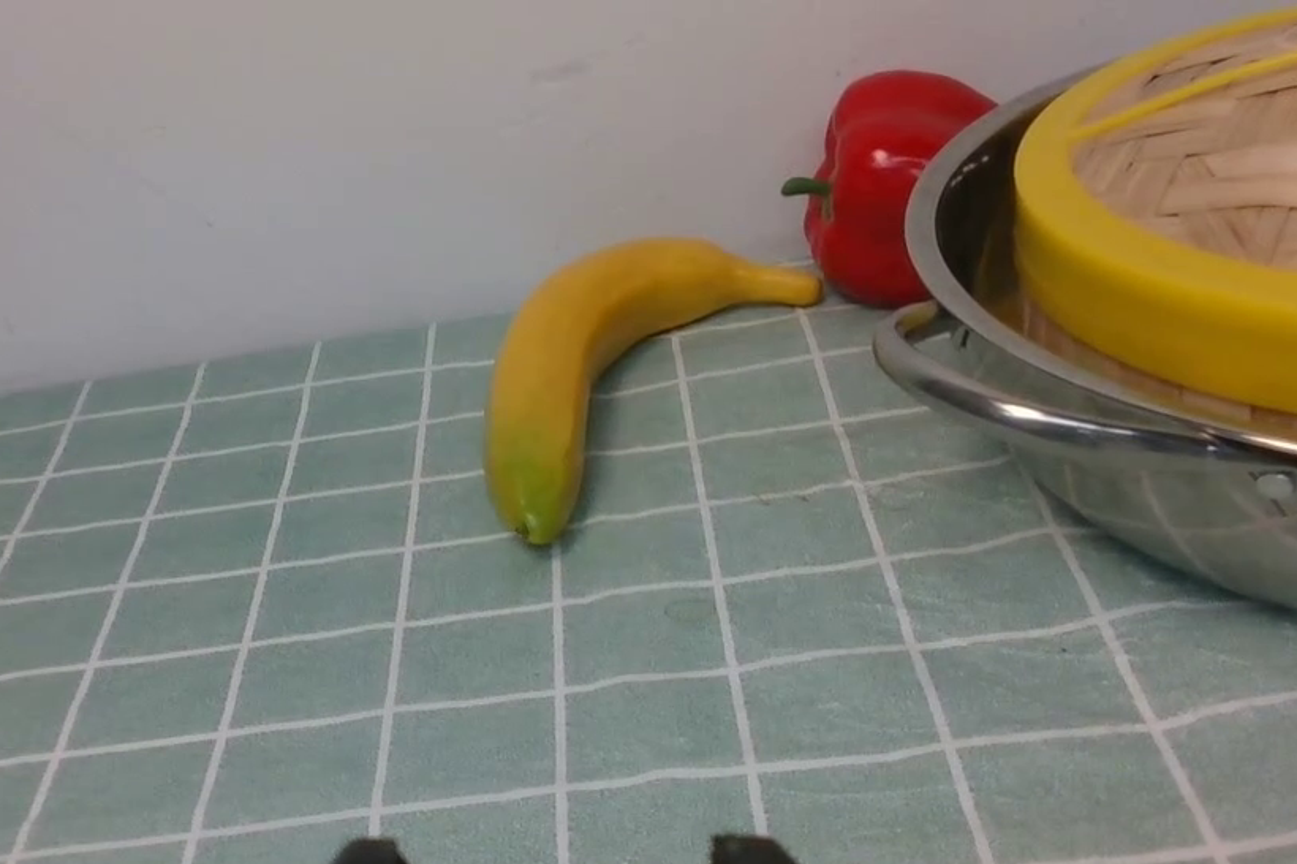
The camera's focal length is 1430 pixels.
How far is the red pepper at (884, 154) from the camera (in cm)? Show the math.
Real span ≈ 7.7 cm
Opposite edges: (836, 290), (915, 71)
Apparent span = √((915 − 836)² + (290 − 71)²) = 233 px
Distance from the camera = focal length × real span / apparent span = 1430 × 7.7 / 233 = 47.3 cm
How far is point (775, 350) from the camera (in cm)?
50.1
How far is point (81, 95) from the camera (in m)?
0.498
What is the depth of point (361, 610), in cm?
41.6
